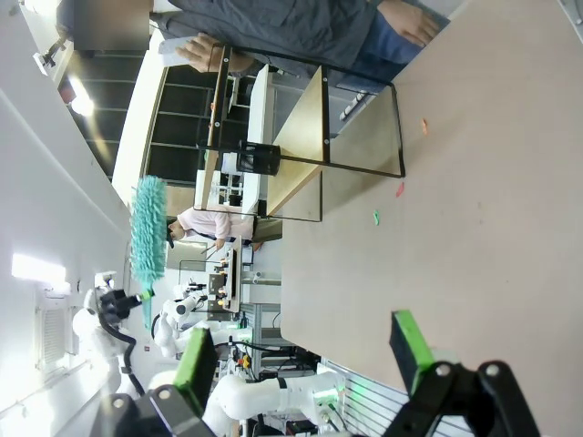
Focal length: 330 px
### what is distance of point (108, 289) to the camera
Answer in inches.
About 33.1 inches.

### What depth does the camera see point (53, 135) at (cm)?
About 238.0 centimetres.

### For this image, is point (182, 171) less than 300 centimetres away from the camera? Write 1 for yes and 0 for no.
0

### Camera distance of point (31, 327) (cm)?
About 205.7 centimetres.

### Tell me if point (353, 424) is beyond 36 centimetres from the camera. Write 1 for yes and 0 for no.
1

